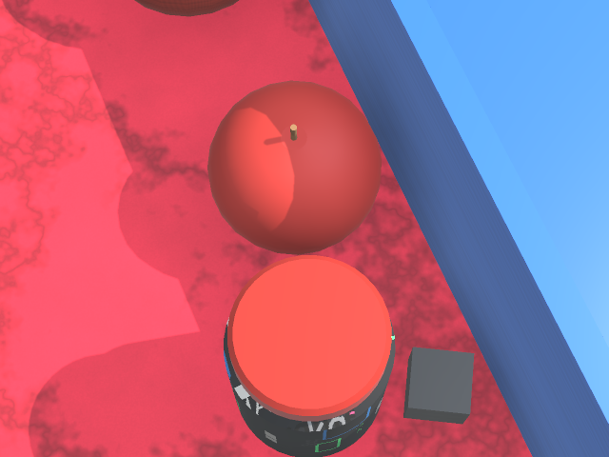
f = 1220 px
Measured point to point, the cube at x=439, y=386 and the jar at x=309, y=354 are 0.09 m apart.
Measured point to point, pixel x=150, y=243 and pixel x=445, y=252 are 0.13 m apart.
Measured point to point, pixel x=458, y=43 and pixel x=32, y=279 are 0.22 m apart.
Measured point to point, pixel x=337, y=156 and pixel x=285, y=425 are 0.11 m apart.
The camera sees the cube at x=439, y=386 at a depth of 0.48 m.
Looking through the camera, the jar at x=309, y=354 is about 0.41 m away.
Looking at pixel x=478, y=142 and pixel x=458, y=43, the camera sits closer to pixel x=478, y=142.
